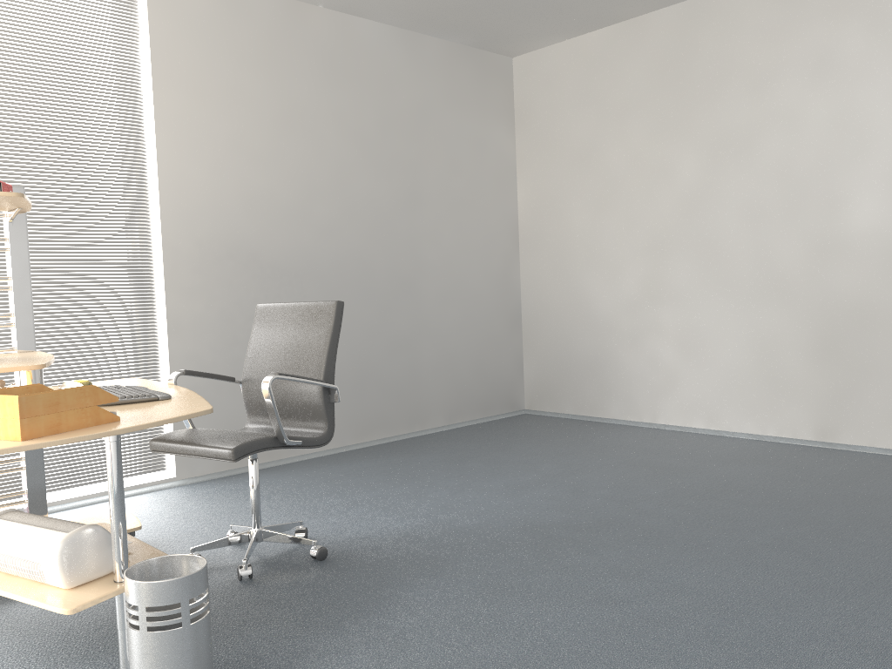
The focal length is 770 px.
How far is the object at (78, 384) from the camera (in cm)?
321.0
